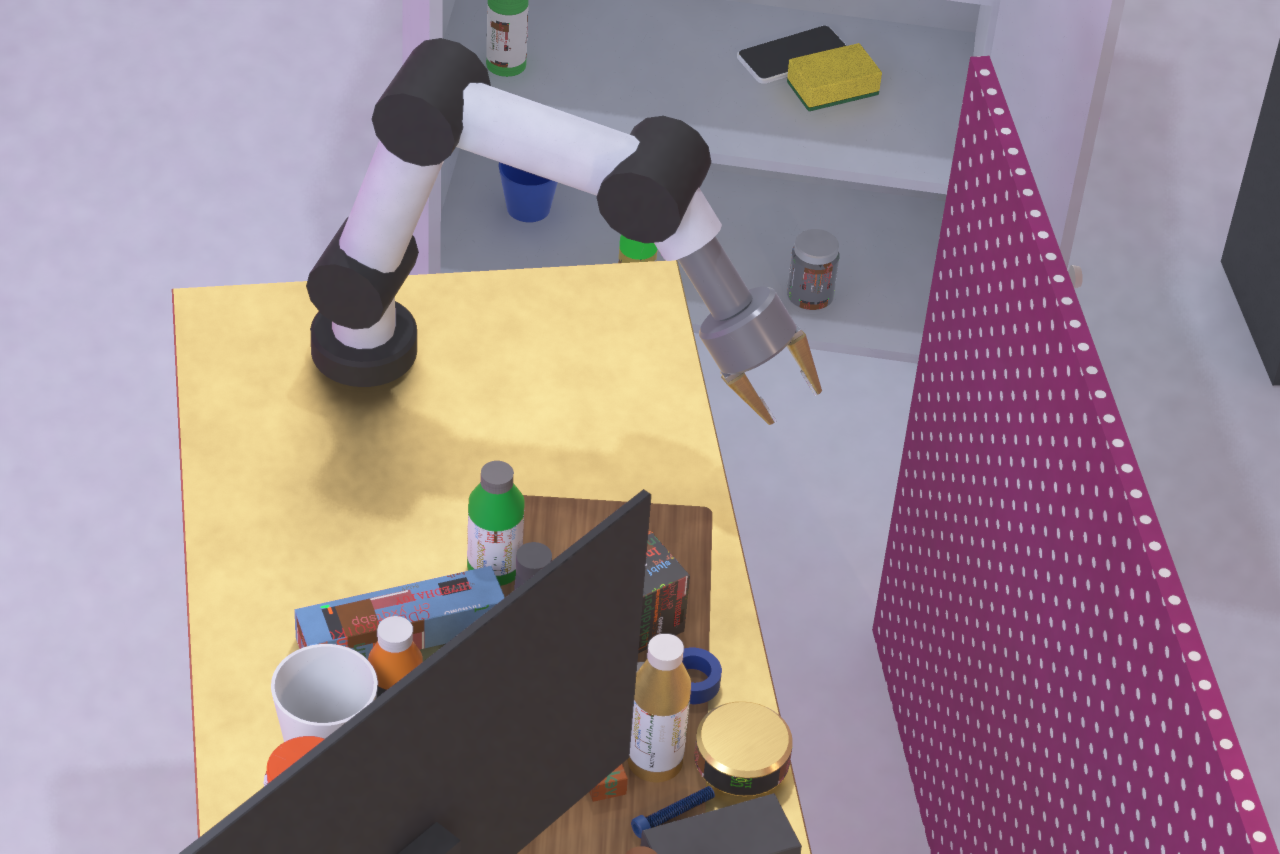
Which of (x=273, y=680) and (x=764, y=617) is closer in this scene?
(x=273, y=680)

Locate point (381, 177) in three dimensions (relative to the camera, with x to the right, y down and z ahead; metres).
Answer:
(-0.241, -0.232, 2.714)

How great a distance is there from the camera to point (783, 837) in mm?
2469

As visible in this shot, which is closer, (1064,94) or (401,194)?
(401,194)

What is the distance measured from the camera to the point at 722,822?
97.51 inches

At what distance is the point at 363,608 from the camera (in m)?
2.635

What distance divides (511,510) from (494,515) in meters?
0.016

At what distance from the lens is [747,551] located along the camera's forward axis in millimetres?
3632

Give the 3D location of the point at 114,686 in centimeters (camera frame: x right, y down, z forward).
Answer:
(-61.8, 30.5, 342.6)

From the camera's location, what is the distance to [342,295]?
2816 mm

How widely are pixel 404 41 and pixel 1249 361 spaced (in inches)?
48.19

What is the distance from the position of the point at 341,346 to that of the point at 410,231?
6.65 inches

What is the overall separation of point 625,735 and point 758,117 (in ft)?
4.993

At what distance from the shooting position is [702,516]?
2794 mm

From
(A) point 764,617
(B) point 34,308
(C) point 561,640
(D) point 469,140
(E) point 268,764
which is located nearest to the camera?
(C) point 561,640

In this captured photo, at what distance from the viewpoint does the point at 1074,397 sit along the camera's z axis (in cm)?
264.2

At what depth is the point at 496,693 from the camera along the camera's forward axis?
214.6cm
